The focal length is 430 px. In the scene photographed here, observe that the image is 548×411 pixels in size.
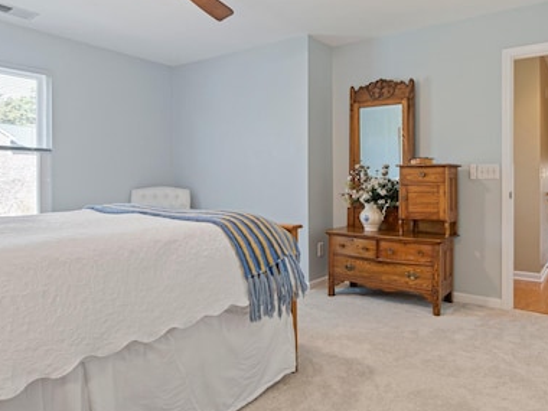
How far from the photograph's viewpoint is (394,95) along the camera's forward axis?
382 centimetres

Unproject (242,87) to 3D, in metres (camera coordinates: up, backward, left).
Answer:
(1.28, -4.52, 0.32)

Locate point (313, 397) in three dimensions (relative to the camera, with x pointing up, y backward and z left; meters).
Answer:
(-0.91, -2.10, -0.20)

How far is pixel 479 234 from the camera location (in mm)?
3494

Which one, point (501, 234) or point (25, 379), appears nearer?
point (25, 379)

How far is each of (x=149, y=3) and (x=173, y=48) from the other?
115 cm

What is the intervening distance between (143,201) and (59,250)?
338 centimetres

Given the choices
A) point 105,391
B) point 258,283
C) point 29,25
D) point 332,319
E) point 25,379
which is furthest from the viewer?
point 29,25

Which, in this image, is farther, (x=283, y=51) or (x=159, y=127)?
(x=159, y=127)

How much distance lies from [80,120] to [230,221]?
9.66 feet

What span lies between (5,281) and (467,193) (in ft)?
10.8

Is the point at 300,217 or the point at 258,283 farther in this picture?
the point at 300,217

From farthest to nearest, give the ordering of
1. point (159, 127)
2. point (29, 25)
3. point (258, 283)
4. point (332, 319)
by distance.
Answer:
point (159, 127), point (29, 25), point (332, 319), point (258, 283)

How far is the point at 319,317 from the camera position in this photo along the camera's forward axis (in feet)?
10.7

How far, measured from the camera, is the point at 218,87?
15.5 ft

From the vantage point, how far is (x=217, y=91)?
4.75 meters

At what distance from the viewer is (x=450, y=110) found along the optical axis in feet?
11.7

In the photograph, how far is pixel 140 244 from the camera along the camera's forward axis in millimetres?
1725

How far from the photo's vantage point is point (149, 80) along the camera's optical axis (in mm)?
4933

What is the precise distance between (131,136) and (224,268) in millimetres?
3310

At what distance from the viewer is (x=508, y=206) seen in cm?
334

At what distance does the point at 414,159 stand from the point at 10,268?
9.89 ft

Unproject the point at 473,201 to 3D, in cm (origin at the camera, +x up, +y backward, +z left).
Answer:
(4, -350, -171)
